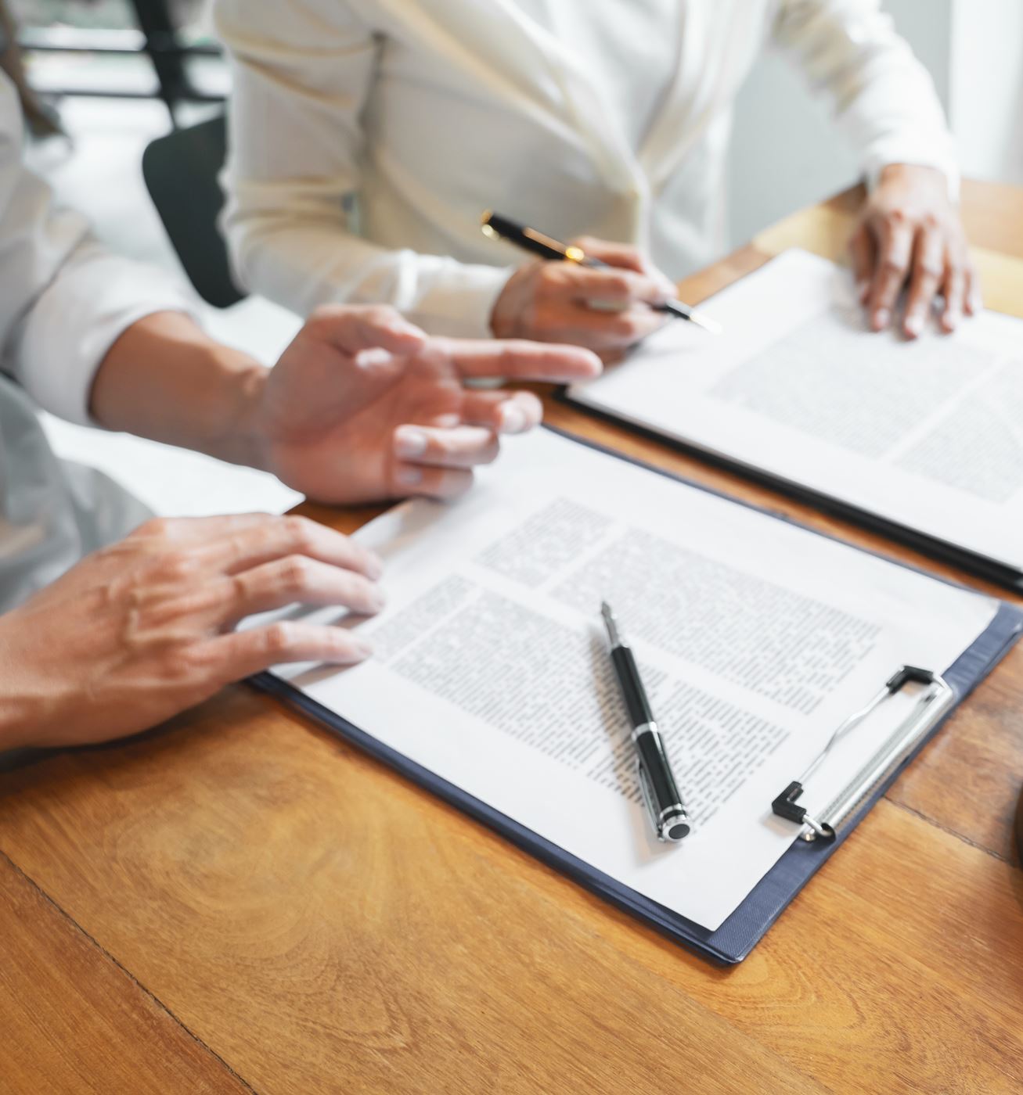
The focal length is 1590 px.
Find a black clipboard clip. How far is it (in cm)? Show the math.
Pixel: (877, 762)
Edges: (800, 834), (942, 676)
Span in the image = √((942 − 800)² + (834 − 676)²) = 212 px
Real span ≈ 7.8 cm
Distance from the camera = focal length × real span / span in the image = 1590 × 7.8 / 212 = 58.5 cm
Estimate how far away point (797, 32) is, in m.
1.051
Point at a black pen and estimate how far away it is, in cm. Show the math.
Pixel: (576, 255)
Edges: (484, 218), (718, 328)
Span in the image = √((718 − 484)² + (328 − 218)²) = 259 px
Real span ≈ 13.7 cm
Distance from the camera = focal length × real span / span in the image = 1590 × 13.7 / 259 = 84.1 cm
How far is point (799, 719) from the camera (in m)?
0.594
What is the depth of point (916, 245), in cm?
83.0
